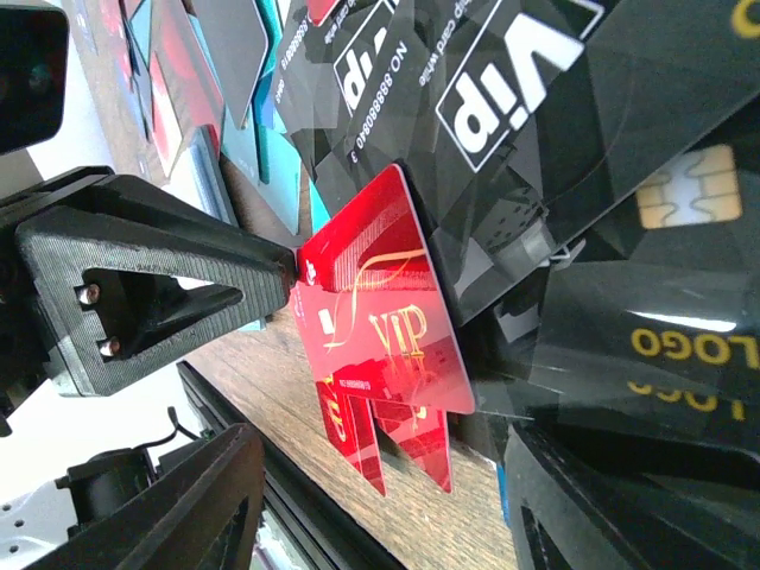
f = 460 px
If something is placed just right of the black VIP card at (526, 113) in the picture, is it on the side of the black VIP card at (526, 113) that faces the red card at (373, 321)?
no
If the robot finishes with the black VIP card at (526, 113) and moves on to the red card at (373, 321), is its sideways motion in the image to the left or right?
left
Suppose a sound pulse were emitted from the camera. Which would it hit later, the red card at (373, 321) or the black VIP card at (526, 113)?
the red card
If a photographer sorted just the red card at (373, 321) and the black VIP card at (526, 113) into near and far layers, would the red card at (373, 321) go in the background or the foreground?
the background
